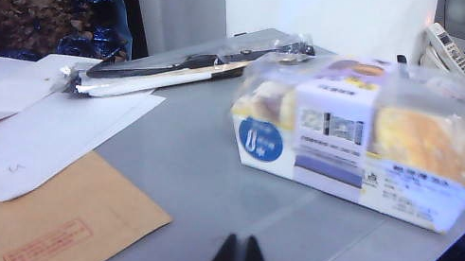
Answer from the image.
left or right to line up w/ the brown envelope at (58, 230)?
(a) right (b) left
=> b
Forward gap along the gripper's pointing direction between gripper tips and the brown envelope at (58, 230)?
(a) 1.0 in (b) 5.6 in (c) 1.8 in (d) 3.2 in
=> d
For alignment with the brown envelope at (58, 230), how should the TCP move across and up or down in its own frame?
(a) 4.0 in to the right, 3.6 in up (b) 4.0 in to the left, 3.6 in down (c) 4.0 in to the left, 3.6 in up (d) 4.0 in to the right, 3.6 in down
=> b
